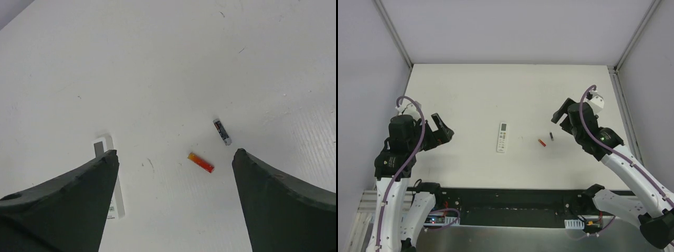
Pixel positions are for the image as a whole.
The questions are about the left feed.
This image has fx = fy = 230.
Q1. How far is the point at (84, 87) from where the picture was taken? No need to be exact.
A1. ~48 cm

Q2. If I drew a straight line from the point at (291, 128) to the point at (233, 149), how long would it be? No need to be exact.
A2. ~8 cm

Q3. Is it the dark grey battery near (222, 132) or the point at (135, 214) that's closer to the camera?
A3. The dark grey battery near (222, 132)

